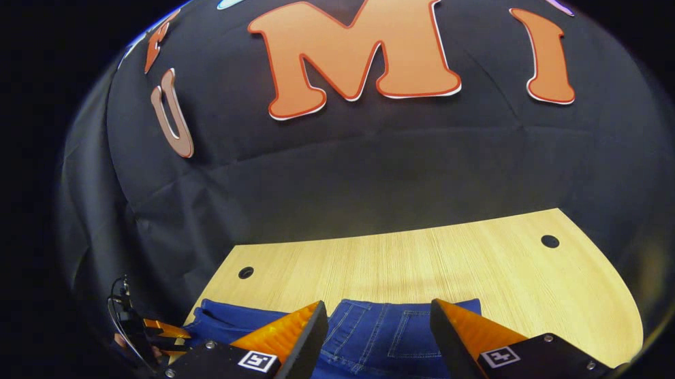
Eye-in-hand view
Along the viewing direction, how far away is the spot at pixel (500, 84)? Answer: 11.1 in.
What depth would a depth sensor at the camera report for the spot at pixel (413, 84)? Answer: 12.9 in.
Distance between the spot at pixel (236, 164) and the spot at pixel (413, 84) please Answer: 17.2 in.
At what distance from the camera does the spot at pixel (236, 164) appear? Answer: 19.7 in.
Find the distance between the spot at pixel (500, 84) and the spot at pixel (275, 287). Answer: 28.5 in.
